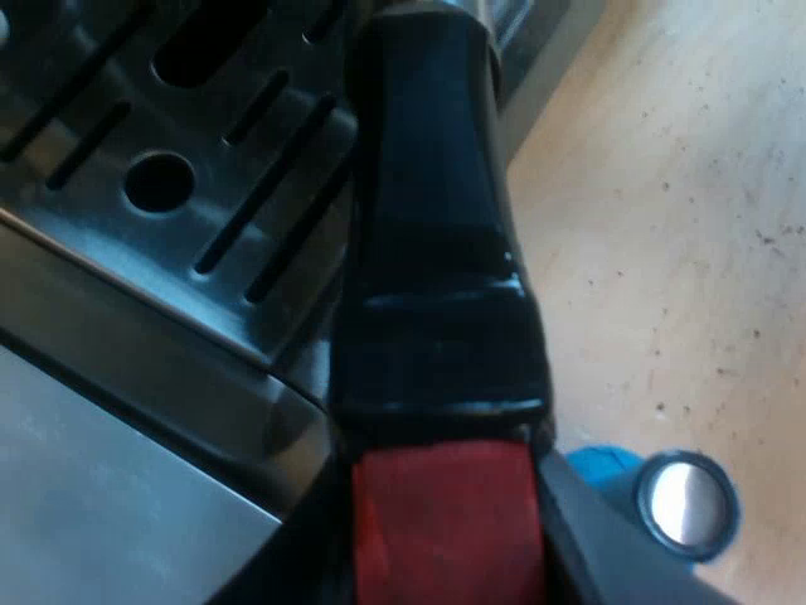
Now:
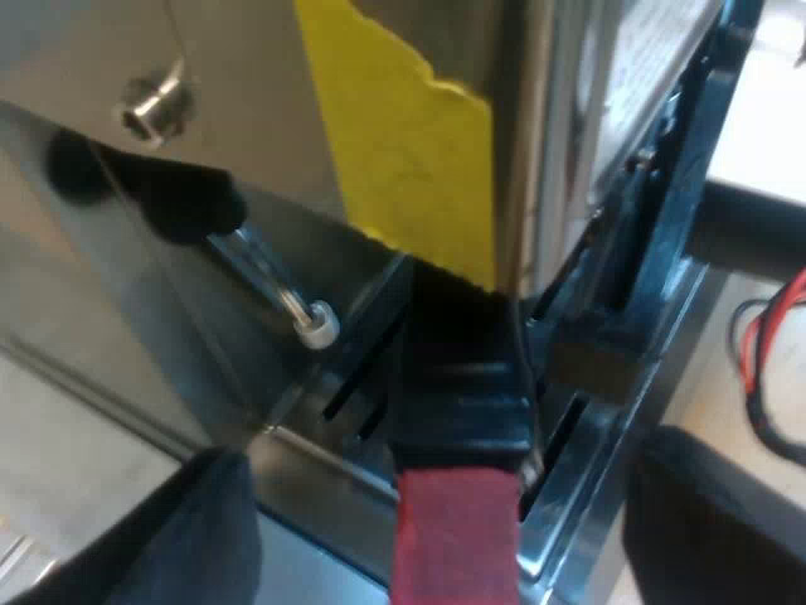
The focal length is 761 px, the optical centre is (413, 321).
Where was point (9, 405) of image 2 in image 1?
out of view
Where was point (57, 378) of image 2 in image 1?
out of view
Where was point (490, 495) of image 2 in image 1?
moved
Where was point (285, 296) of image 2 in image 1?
out of view
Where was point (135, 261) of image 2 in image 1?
out of view
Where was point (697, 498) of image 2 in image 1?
on the gripper
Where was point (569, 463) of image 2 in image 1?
[332, 227]
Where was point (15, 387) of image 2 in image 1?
out of view
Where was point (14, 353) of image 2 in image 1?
out of view
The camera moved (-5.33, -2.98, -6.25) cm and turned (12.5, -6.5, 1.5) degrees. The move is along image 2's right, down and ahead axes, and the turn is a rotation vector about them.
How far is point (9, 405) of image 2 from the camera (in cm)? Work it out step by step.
Same point in image 1: out of view, so can't triangulate
Depth by eye ≈ 30.6 cm
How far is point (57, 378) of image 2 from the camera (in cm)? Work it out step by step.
Same point in image 1: out of view, so can't triangulate
Depth by eye ≈ 30.9 cm
